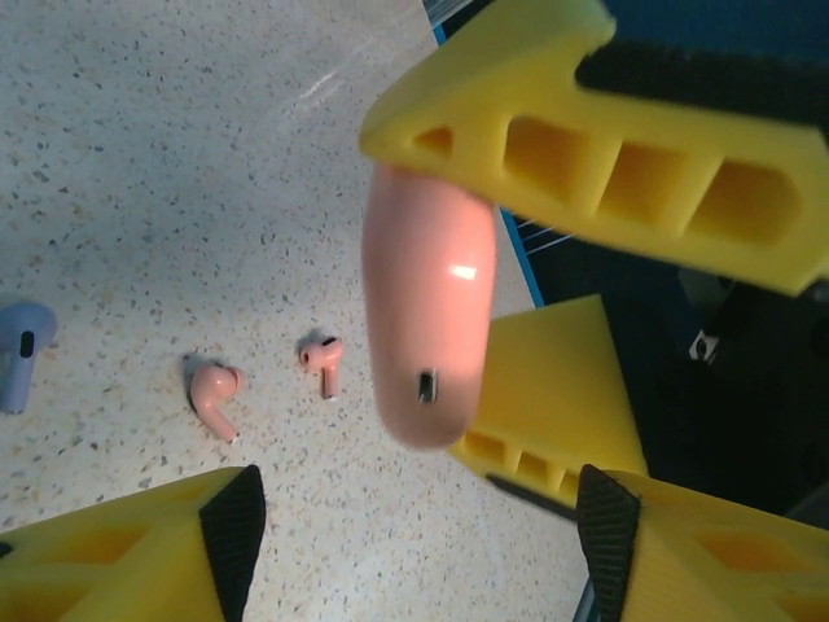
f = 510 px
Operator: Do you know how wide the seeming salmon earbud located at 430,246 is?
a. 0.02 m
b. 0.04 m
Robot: a
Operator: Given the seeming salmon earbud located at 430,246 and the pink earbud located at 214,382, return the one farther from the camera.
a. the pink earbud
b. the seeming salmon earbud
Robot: a
